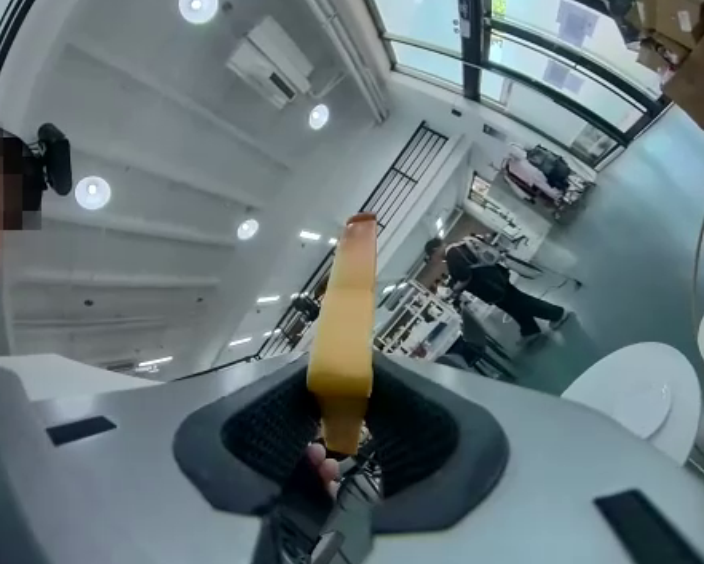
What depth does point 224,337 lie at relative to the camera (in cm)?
720.0

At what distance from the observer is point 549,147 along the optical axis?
9.473 feet

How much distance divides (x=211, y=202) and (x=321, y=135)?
3254 mm

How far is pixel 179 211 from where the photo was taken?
4348mm

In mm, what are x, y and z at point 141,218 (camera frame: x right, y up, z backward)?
(-4247, 1106, -3754)

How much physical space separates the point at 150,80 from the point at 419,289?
6.17 m

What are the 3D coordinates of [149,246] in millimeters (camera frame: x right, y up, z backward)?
(-4496, 600, -4334)

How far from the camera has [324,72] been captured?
3911 millimetres

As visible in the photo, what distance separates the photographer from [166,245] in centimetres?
467.8

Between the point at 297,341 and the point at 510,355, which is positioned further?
the point at 297,341

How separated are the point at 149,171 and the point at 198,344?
245.01 inches

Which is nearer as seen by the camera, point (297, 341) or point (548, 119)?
point (548, 119)

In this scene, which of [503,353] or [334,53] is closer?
[503,353]

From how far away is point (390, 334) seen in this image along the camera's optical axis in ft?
17.73

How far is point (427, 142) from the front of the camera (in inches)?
187.21

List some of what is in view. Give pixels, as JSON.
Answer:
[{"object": "plate", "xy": [648, 401]}, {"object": "bread", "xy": [342, 323]}]

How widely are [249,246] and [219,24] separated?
538.4 centimetres

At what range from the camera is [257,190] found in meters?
5.48
